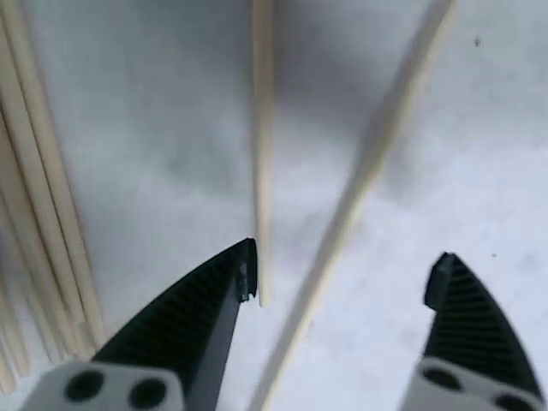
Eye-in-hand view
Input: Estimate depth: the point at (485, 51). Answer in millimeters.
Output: Around 116 mm
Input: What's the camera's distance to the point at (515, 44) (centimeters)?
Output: Around 11.4 cm
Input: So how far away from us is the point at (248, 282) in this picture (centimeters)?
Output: Around 12.7 cm
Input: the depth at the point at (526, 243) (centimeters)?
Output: Around 14.4 cm
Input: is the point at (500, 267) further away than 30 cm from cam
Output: No
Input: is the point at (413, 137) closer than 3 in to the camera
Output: No
